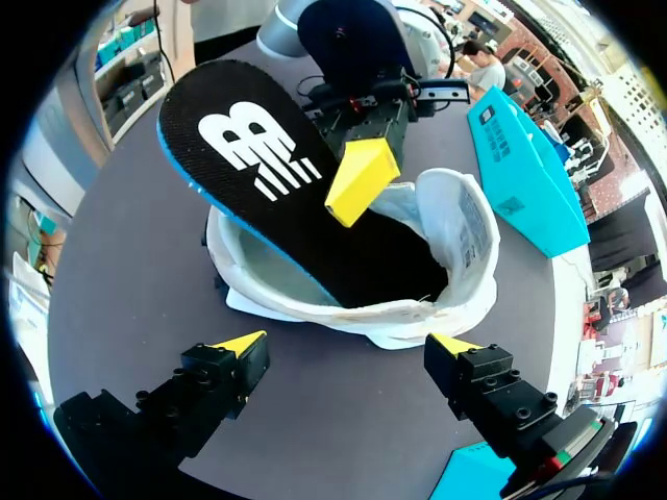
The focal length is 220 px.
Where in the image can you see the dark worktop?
[126, 271]

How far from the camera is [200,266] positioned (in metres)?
0.179

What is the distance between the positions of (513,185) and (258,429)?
48.0 centimetres

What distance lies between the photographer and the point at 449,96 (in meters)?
0.096

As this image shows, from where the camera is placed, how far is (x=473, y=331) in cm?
25.0

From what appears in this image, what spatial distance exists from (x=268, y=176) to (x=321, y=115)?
0.097 m

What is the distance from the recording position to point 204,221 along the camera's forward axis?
19.2 cm

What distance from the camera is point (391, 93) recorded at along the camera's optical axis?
0.339 ft

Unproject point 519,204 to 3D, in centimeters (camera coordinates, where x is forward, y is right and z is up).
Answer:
(29.8, 30.8, 9.3)

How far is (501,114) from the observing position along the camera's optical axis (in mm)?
315

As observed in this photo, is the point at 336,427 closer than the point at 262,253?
No

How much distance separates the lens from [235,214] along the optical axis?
0.218 feet

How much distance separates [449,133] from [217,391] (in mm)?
525

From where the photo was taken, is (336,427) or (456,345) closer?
(456,345)

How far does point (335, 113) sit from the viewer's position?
129 mm

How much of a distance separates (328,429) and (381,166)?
0.750 feet

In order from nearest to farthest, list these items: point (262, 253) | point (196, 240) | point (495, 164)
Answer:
point (262, 253)
point (196, 240)
point (495, 164)

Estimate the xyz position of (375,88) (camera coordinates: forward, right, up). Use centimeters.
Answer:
(10.3, 1.7, 10.2)

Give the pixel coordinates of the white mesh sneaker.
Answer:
[453,234]
